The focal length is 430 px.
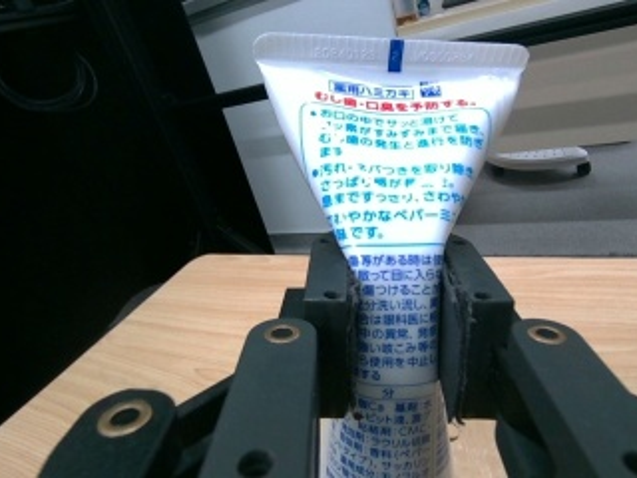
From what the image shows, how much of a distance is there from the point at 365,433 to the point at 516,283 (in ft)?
1.028

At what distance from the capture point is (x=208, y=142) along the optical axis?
4.769ft

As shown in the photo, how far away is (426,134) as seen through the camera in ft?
0.307

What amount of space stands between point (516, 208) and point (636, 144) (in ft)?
2.116

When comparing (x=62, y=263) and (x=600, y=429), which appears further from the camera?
(x=62, y=263)

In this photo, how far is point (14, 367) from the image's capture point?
111.4cm

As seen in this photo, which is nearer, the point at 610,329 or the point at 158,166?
the point at 610,329

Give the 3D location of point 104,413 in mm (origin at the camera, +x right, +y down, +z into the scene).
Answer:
(-28, 23, 60)

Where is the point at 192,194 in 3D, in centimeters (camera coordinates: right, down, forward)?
(-39.8, -14.3, 141.1)

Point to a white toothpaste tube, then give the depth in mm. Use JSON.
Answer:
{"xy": [393, 140], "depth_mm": 94}

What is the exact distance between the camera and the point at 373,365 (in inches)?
3.52

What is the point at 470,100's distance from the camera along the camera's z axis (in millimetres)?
98

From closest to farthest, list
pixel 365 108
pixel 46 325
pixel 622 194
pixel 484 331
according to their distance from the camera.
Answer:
1. pixel 484 331
2. pixel 365 108
3. pixel 46 325
4. pixel 622 194

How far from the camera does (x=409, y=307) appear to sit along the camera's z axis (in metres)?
0.089

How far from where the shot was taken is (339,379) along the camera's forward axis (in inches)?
3.15

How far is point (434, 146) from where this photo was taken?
0.093 m

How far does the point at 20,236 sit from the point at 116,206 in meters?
0.263

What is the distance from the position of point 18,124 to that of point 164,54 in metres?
0.439
